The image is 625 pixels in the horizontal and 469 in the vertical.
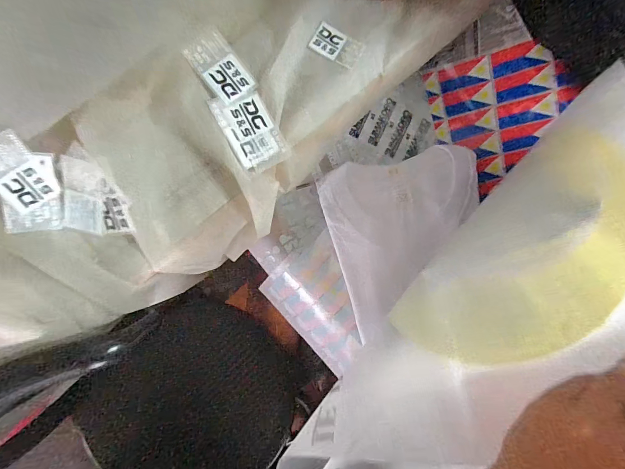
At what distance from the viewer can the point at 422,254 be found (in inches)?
17.21

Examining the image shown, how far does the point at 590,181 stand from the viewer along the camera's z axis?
0.825 ft

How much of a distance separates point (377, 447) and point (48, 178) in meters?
0.384

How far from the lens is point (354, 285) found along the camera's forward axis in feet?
1.449

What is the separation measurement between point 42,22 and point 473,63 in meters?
0.448

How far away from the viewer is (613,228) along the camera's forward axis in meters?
0.233

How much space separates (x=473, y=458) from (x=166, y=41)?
441 millimetres

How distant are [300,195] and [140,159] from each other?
209 millimetres

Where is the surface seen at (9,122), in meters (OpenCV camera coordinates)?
(-0.229, -0.085, 0.247)

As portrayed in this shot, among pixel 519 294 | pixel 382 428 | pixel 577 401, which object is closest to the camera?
pixel 577 401

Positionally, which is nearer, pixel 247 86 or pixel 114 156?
pixel 114 156

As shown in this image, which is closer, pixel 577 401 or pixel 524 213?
pixel 577 401

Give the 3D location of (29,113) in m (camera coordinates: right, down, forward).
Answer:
(-0.219, -0.094, 0.253)

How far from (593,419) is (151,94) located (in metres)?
0.395

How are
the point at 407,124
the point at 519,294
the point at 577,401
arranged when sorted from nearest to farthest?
the point at 577,401 → the point at 519,294 → the point at 407,124

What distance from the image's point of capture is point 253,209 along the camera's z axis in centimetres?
32.5

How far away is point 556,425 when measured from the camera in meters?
0.186

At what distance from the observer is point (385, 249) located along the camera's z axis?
17.19 inches

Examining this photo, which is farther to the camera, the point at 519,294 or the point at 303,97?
the point at 303,97

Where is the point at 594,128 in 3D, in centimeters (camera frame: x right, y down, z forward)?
(23.8, -9.0, 27.6)

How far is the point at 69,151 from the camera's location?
0.285 m

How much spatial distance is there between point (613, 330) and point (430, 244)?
8.69 inches

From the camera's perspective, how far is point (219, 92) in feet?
1.035
